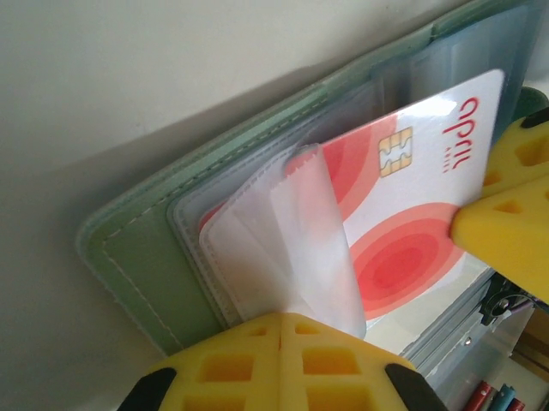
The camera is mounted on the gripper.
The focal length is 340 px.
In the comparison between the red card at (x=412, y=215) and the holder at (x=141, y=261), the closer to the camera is the holder.
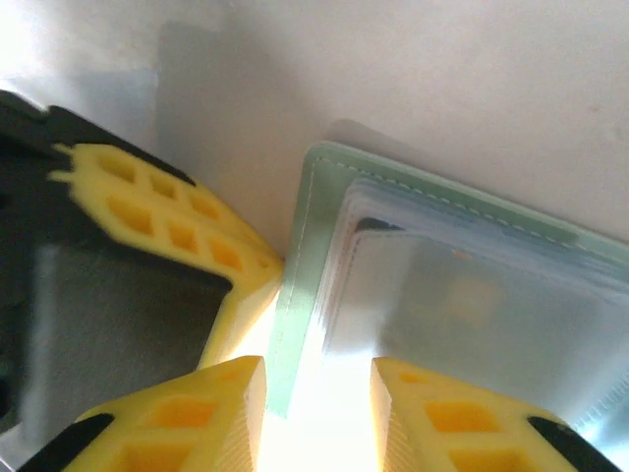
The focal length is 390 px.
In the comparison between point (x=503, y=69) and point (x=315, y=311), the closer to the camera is point (x=503, y=69).
